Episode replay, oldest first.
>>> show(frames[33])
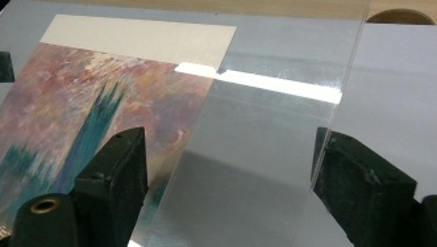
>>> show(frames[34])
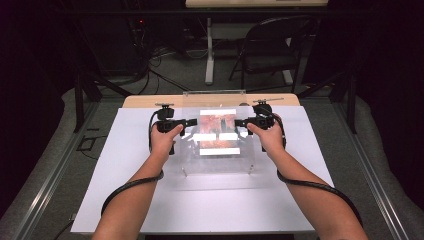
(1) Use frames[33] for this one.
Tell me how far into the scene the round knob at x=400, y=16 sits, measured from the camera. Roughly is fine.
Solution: 24 cm, roughly.
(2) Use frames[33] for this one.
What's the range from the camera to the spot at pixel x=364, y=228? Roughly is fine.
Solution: About 8 cm.
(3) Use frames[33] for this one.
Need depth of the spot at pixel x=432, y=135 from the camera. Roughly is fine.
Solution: Roughly 16 cm.
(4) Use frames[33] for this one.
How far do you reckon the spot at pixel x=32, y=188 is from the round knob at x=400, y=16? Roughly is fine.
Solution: Best guess: 30 cm.
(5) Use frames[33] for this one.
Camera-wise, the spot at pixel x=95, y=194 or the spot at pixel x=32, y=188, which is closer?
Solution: The closer one is the spot at pixel x=95, y=194.
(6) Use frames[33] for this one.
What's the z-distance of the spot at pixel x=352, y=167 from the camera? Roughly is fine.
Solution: Looks like 8 cm.
